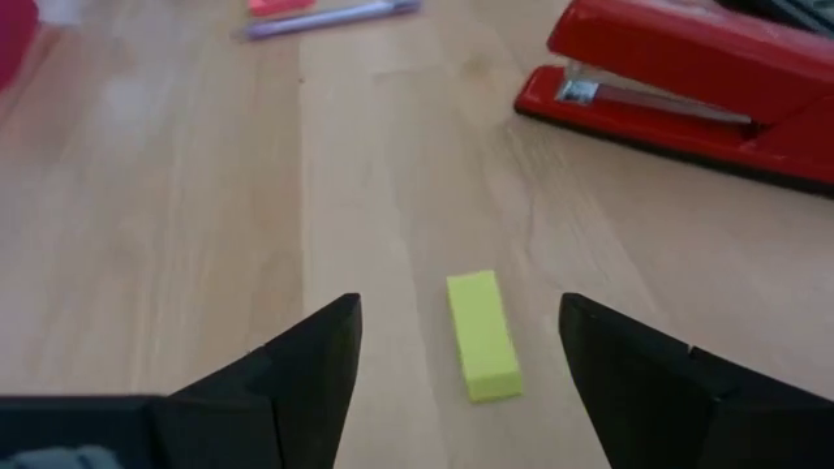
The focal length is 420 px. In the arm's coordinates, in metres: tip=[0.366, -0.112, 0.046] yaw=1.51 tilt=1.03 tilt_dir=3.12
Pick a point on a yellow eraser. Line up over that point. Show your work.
Yellow eraser: at (482, 334)
Where the gripper would land: (457, 383)
Error right in the image ≈ 0.010 m
Error up in the image ≈ 0.016 m
Image right, in the arm's axes = (cos(yaw), sin(yaw)) = (cos(1.51), sin(1.51)) = (0.061, 0.998)
Image up, in the arm's axes = (-sin(yaw), cos(yaw)) = (-0.998, 0.061)
Move = error right × image right + error up × image up = 0.010 × (0.061, 0.998) + 0.016 × (-0.998, 0.061) = (-0.015, 0.011) m
Target = tip + move = (0.366, -0.112) + (-0.015, 0.011) = (0.351, -0.101) m
Distance to move = √((-0.015)² + 0.011²) = 0.019 m
Lined up already (within 0.02 m)? 0.019 < 0.02, so yes
